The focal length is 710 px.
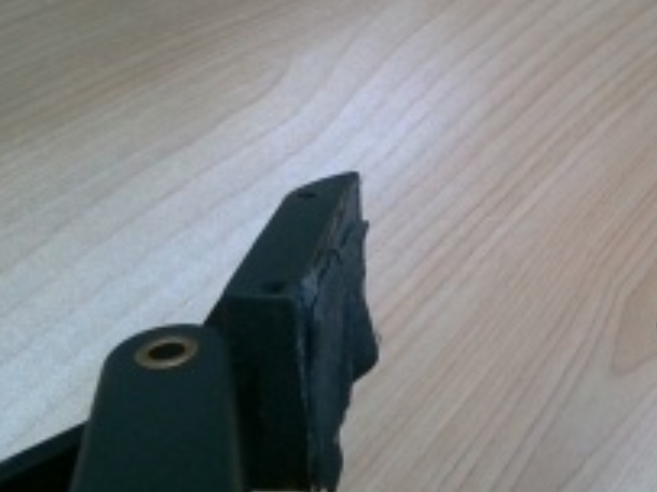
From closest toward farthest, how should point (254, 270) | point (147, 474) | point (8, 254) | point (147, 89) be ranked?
point (147, 474), point (254, 270), point (8, 254), point (147, 89)

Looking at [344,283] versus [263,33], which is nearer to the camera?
[344,283]

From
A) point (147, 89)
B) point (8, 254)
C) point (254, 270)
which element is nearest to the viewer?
point (254, 270)

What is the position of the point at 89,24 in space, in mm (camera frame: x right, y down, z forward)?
(-62, -59, 198)

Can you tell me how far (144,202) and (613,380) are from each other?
136 millimetres

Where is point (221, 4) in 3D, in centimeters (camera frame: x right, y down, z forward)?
(-3.0, -7.0, 20.9)

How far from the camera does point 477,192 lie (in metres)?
0.206

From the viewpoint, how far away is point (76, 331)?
0.553 ft

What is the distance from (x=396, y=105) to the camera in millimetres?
211

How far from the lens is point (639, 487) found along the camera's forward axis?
18.4cm

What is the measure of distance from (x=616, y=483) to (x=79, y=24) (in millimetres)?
189

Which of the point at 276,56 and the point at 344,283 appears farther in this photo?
the point at 276,56

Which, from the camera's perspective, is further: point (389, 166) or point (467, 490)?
point (389, 166)

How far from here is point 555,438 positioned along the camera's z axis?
0.603ft

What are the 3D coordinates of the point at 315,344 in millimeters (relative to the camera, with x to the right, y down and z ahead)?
(-1, 11, 81)

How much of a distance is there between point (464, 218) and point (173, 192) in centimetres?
8.0

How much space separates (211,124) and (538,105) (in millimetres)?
105

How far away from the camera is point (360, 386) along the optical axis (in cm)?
17.8

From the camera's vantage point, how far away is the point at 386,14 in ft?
0.731

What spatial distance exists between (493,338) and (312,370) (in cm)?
12.0

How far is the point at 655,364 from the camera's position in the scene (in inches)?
7.82

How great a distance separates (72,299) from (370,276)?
2.77 inches

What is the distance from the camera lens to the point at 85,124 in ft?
0.614
